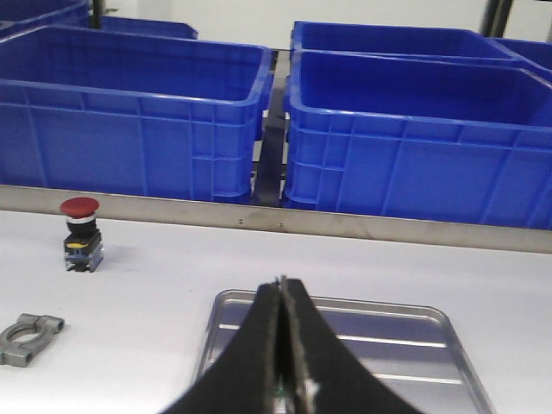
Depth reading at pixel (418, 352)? 39.5 cm, roughly.
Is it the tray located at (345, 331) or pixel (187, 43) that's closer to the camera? That would be the tray located at (345, 331).
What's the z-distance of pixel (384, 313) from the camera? Depth: 44.4 cm.
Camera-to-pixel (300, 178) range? Close to 57.4 cm.
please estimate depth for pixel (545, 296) 50.2 cm or so.
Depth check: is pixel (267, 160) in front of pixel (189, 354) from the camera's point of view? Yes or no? no
